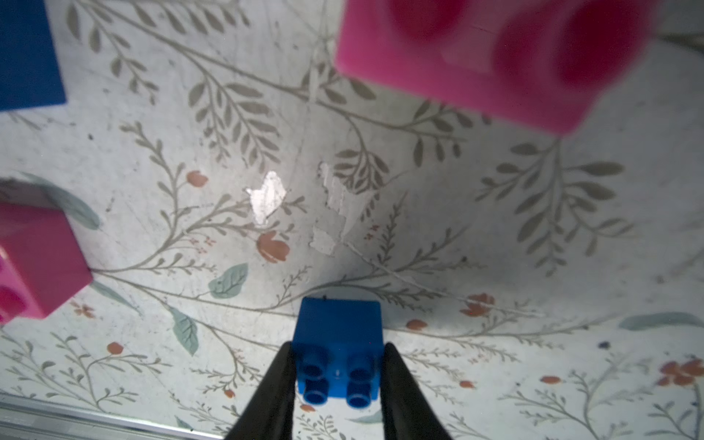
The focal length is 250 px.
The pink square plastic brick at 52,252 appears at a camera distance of 0.087m.
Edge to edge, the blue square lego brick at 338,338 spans 0.031m.
